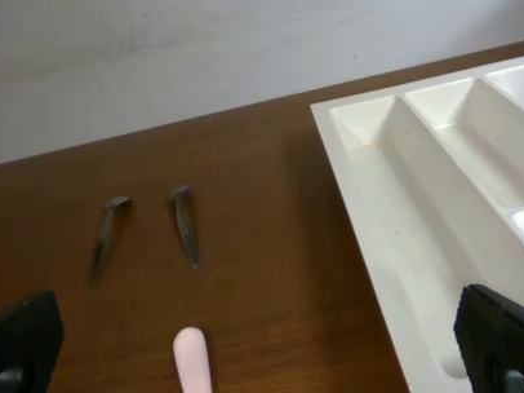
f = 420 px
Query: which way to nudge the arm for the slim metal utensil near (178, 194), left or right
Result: Pretty sure it's left.
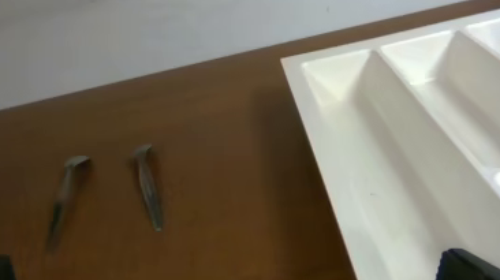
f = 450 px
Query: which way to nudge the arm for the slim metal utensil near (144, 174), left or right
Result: Pretty sure it's left.
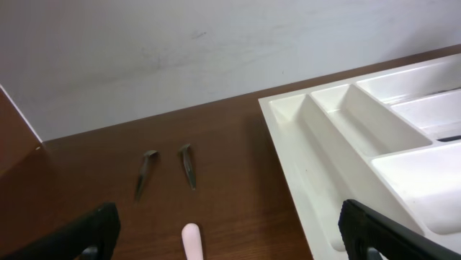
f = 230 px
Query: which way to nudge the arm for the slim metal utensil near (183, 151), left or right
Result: Pretty sure it's left.
